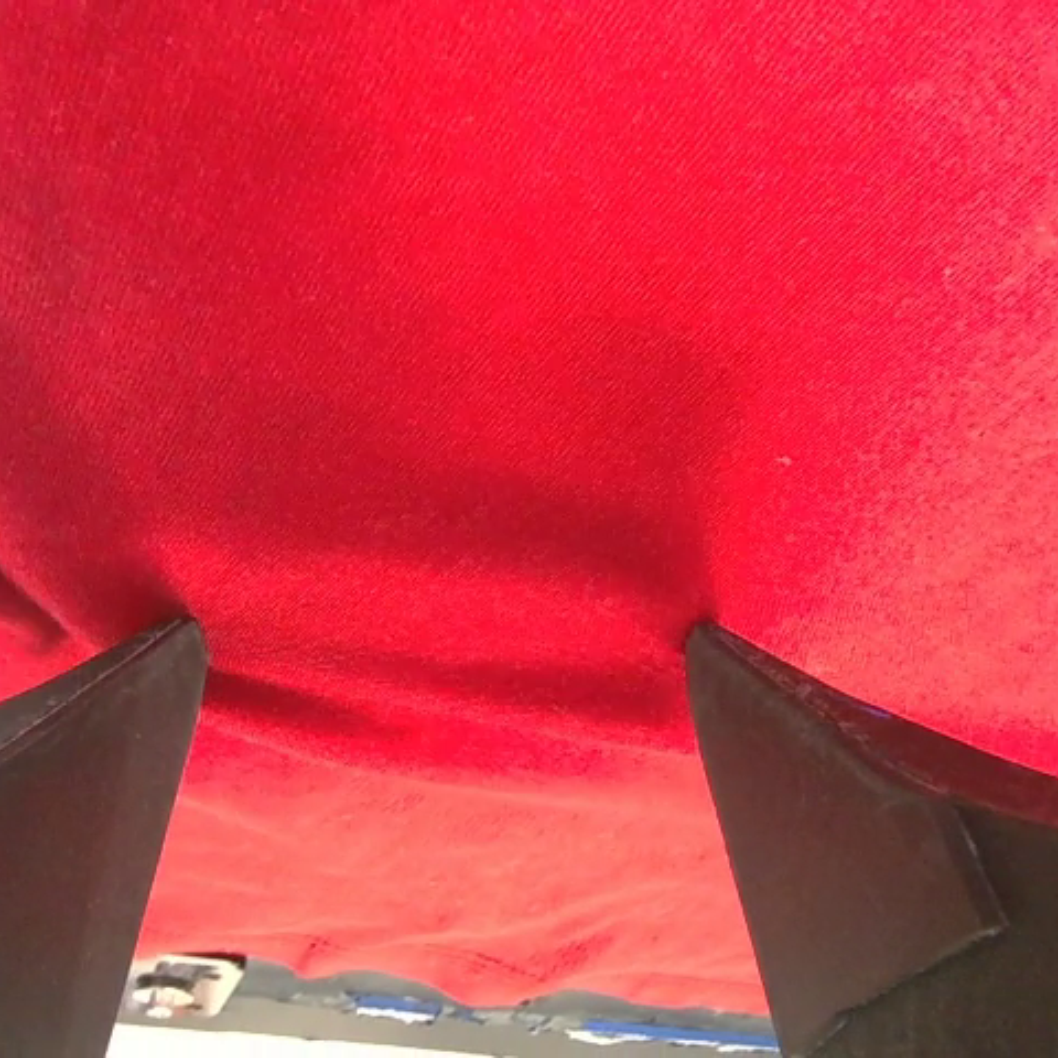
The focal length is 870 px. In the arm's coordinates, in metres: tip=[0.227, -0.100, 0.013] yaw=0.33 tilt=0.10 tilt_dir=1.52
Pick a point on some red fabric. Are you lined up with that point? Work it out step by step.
Red fabric: at (452, 347)
Spot straight below the gripper: (439, 641)
Error right in the image ≈ 0.001 m
Error up in the image ≈ 0.060 m
Image right, in the arm's axes = (cos(yaw), sin(yaw)) = (cos(0.33), sin(0.33)) = (0.946, 0.324)
Image up, in the arm's axes = (-sin(yaw), cos(yaw)) = (-0.324, 0.946)
Move = error right × image right + error up × image up = 0.001 × (0.946, 0.324) + 0.060 × (-0.324, 0.946) = (-0.018, 0.057) m
Target = tip + move = (0.227, -0.100) + (-0.018, 0.057) = (0.209, -0.043) m
Distance to move = √((-0.018)² + 0.057²) = 0.060 m
Lined up (within 0.02 m)? 0.060 ≥ 0.02, so no
